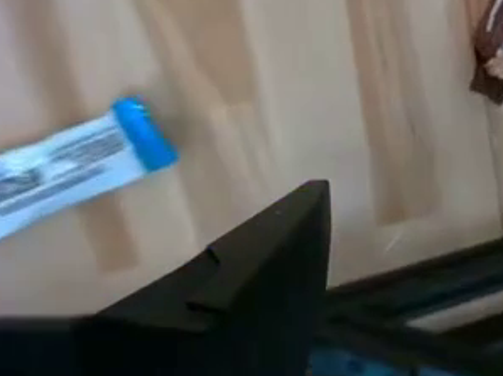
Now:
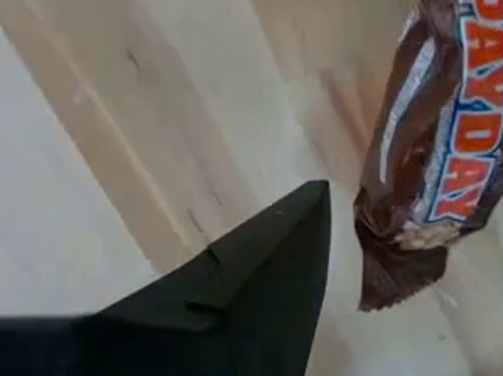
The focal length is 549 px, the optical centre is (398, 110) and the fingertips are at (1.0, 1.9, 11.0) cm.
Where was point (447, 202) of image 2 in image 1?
out of view
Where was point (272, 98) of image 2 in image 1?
out of view
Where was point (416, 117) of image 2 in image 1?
out of view
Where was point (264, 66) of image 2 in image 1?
out of view
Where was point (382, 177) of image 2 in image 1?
[489, 29]
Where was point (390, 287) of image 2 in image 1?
[481, 86]
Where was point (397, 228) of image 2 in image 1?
[492, 53]
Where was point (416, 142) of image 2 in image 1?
out of view
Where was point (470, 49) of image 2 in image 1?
out of view
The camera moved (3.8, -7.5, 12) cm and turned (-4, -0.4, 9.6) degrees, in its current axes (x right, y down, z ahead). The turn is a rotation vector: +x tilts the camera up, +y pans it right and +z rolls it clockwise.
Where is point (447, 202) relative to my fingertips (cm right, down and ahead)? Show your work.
Match in image 1: out of view, so can't triangulate
Estimated depth ≈ 12.1 cm
Right of the camera = (x - centre x) × depth / focal length = (447 - 398) × 12.1 / 549 = 1.1 cm
Down from the camera = (y - centre y) × depth / focal length = (202 - 110) × 12.1 / 549 = 2.0 cm
Offset = (right, down, depth) - fingertips = (1.1, 2.0, 12.1) - (1.0, 1.9, 11.0) = (0.1, 0.1, 1.1) cm
Would closing now pinch that exact spot? maybe
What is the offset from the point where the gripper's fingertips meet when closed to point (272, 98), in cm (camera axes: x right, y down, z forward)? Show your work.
Match in image 1: out of view, so can't triangulate
Estimated depth ≈ 13.0 cm
Right of the camera = (x - centre x) × depth / focal length = (272 - 398) × 13.0 / 549 = -3.0 cm
Down from the camera = (y - centre y) × depth / focal length = (98 - 110) × 13.0 / 549 = -0.3 cm
Offset = (right, down, depth) - fingertips = (-3.0, -0.3, 13.0) - (1.0, 1.9, 11.0) = (-4.0, -2.2, 2.0) cm
Would closing now pinch that exact spot? no
